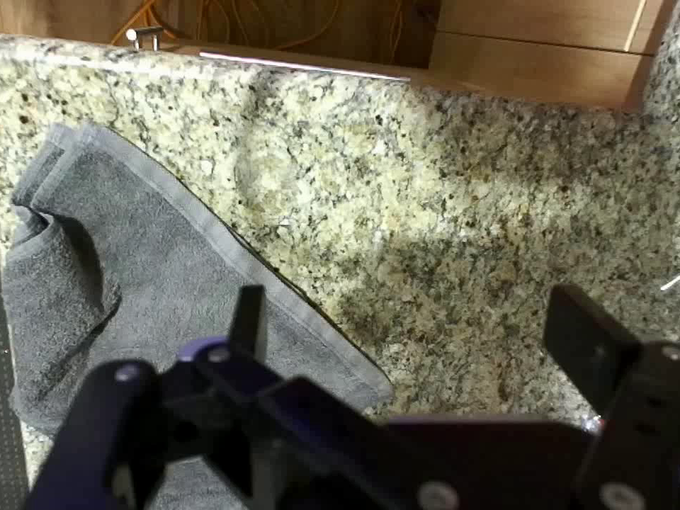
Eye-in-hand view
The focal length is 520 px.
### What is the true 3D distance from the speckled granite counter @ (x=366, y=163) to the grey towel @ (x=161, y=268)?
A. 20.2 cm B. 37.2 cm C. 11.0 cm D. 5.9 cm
A. 20.2 cm

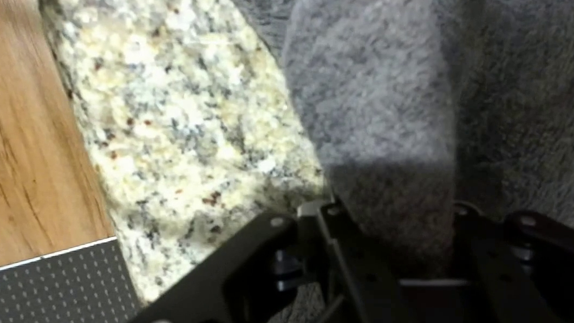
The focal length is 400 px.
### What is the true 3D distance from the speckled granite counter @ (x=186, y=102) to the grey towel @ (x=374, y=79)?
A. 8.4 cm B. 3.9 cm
A. 8.4 cm

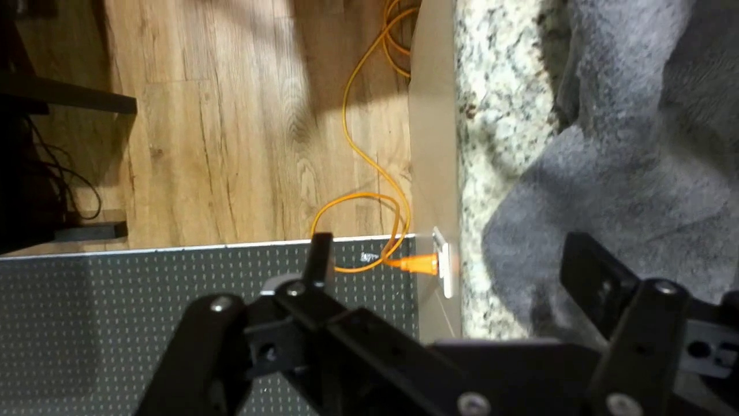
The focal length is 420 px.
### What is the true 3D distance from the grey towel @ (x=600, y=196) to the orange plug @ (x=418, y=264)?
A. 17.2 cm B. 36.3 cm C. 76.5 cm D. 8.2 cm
B. 36.3 cm

